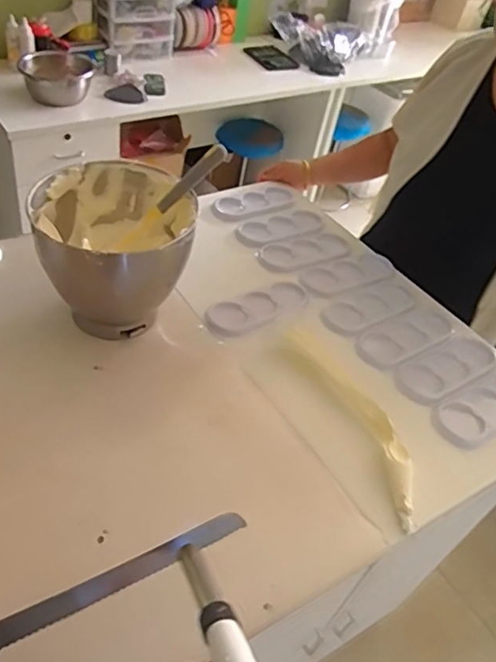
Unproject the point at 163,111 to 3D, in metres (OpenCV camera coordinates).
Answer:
(-0.337, -0.868, 2.151)

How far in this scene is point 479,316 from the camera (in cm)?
116.4

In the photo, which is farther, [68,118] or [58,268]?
[68,118]

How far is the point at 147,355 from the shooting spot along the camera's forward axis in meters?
0.898

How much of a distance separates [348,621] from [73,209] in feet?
2.982

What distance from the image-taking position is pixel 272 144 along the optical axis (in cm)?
282.9

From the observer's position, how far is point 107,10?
2293 millimetres

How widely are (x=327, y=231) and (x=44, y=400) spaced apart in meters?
0.732

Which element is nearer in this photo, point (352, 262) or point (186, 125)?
point (352, 262)

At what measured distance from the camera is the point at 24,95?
1925 mm

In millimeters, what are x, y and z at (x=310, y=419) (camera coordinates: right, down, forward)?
(88, 131, 840)

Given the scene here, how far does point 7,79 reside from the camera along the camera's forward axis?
2045 mm

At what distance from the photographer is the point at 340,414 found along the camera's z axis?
849 millimetres

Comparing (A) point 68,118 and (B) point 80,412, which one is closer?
(B) point 80,412

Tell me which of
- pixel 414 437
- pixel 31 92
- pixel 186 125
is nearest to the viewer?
pixel 414 437

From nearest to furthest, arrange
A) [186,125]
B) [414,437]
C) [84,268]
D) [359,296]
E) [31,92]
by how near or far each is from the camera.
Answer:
[84,268], [414,437], [359,296], [31,92], [186,125]

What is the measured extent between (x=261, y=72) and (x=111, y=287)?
2186mm

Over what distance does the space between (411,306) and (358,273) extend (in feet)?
0.401

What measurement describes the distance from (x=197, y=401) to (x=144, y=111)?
1.569m

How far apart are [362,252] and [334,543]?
2.168ft

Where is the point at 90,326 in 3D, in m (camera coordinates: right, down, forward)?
(-0.262, -0.008, 0.890)

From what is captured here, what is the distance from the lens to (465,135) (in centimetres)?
109.3

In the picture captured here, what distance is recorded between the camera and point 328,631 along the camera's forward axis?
106.5cm
